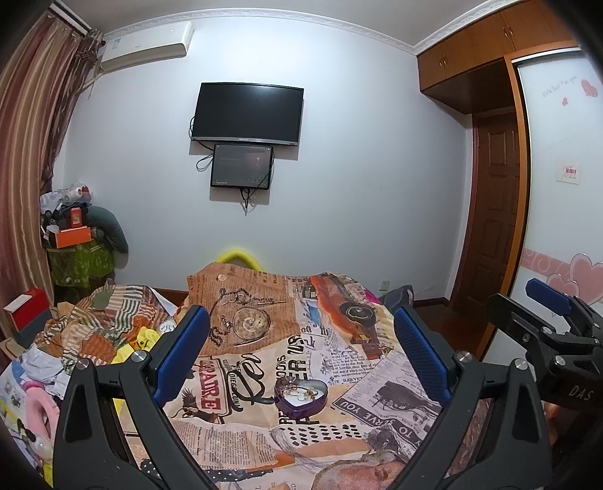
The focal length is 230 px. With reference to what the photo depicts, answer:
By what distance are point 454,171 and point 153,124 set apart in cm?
263.3

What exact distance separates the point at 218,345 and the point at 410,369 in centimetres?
55.3

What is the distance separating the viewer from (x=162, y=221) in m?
1.451

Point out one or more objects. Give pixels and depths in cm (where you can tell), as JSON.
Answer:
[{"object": "purple heart-shaped tin", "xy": [302, 399], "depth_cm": 35.6}, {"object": "wooden door", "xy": [493, 225], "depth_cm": 152.7}, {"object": "red box", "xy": [27, 313]}, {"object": "newspaper-print bedspread", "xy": [263, 361], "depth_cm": 50.8}, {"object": "green-draped stand", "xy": [80, 261]}, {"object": "TV", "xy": [246, 112], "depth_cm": 133.6}]

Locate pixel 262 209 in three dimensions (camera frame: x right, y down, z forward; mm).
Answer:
(-269, -250, 1582)

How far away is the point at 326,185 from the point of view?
1.626 m

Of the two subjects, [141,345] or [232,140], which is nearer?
[141,345]

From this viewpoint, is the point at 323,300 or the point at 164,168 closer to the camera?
the point at 323,300

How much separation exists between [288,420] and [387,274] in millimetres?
1774

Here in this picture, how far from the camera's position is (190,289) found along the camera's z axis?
0.793m

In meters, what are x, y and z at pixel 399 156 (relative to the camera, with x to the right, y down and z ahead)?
(0.799, -0.716, 1.676)

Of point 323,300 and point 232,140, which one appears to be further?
point 232,140

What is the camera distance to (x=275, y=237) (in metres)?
1.646

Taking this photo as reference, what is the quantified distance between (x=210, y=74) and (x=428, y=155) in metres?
1.907

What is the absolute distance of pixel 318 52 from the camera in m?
1.357

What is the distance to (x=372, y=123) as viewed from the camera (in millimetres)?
1574

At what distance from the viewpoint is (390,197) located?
1.739m

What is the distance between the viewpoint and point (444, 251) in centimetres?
198.9
